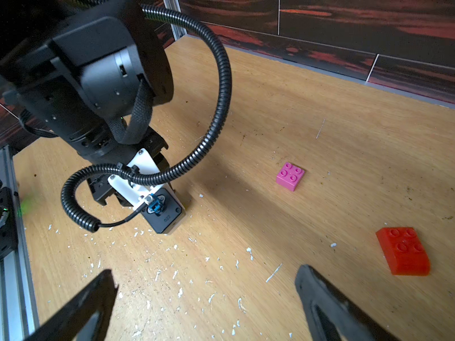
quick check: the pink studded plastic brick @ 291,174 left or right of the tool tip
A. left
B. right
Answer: B. right
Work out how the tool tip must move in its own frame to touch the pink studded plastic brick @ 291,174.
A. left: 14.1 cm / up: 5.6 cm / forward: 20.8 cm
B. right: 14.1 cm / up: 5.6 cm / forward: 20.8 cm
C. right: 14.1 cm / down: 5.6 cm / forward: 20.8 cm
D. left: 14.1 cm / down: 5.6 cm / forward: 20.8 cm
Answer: C. right: 14.1 cm / down: 5.6 cm / forward: 20.8 cm
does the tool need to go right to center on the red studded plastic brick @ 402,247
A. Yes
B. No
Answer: A. Yes
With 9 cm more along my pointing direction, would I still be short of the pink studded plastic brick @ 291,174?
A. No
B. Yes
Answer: B. Yes
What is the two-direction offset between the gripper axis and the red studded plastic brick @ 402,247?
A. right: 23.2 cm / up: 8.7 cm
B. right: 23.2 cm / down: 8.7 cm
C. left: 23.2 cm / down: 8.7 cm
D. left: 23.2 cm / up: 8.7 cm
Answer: B. right: 23.2 cm / down: 8.7 cm
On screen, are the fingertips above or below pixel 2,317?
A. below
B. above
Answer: B. above
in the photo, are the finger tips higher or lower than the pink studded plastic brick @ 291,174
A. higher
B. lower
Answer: B. lower
